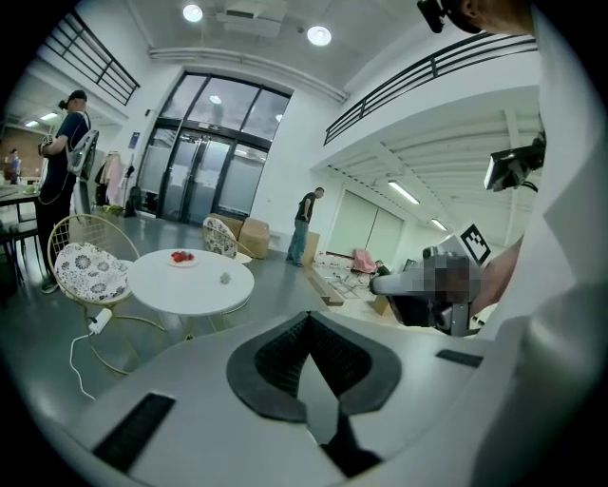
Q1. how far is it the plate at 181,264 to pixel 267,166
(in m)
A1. roughly 3.53 metres

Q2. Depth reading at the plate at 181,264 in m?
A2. roughly 0.47 metres

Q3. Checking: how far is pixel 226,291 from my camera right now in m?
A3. roughly 0.45 metres

